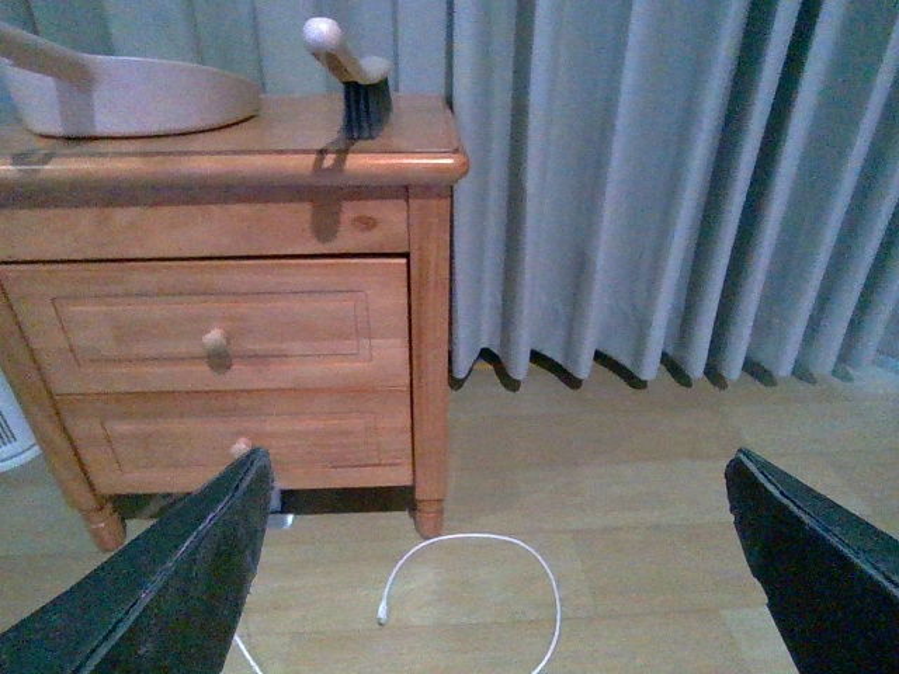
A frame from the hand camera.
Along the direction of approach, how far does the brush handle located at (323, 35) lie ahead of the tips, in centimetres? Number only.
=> 41.9
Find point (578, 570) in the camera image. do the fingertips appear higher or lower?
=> higher
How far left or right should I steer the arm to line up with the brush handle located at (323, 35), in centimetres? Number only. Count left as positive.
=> 10.7
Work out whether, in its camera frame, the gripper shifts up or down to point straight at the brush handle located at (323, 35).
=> up
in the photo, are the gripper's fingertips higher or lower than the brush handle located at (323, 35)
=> lower
